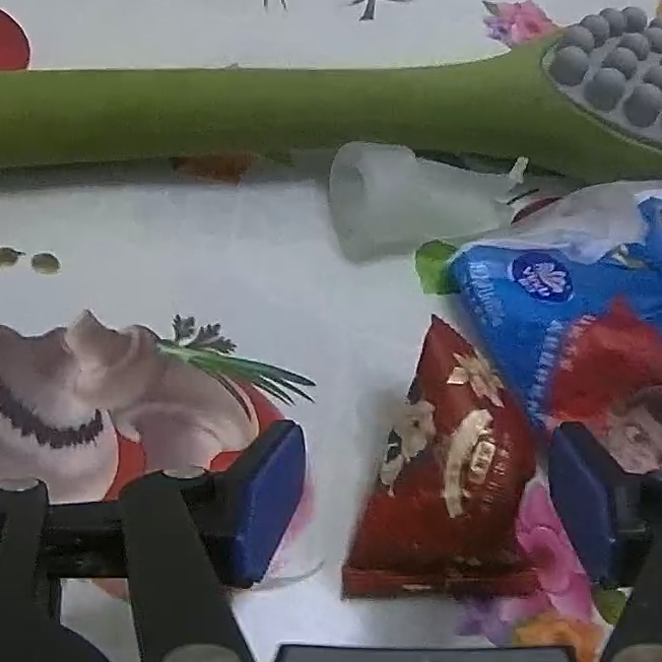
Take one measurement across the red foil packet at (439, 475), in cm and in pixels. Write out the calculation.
Physical size ~ 6.9 cm
Edge pixels: (439, 319), (439, 592)
Size in the image = 592 - 319 = 273 px
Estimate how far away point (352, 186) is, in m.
0.24
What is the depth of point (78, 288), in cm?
19.0
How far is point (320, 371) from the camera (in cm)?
20.6
